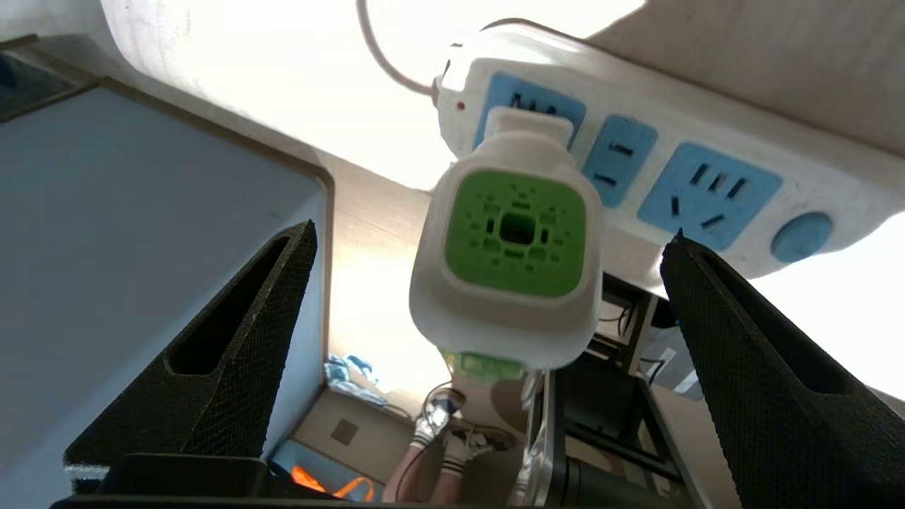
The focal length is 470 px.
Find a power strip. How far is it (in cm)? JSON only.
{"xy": [698, 165], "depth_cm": 15.8}
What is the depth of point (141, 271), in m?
1.007
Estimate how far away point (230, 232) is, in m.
1.133
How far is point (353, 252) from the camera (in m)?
1.501
